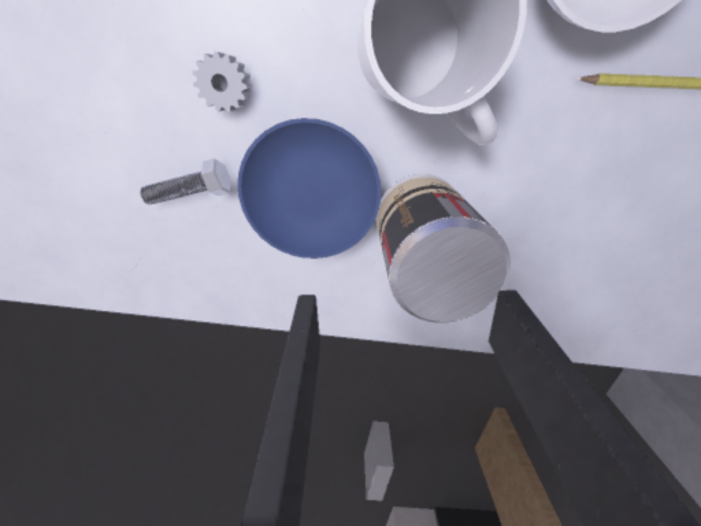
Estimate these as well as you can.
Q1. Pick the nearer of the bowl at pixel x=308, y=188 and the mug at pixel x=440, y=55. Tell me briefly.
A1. The mug.

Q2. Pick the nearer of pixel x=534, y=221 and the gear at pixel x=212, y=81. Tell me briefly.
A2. The gear at pixel x=212, y=81.

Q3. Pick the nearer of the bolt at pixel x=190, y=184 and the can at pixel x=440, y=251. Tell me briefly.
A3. The can.

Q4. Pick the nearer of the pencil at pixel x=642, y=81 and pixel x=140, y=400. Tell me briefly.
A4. The pencil at pixel x=642, y=81.

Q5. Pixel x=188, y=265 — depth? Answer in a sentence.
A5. The camera is 0.325 m from pixel x=188, y=265.

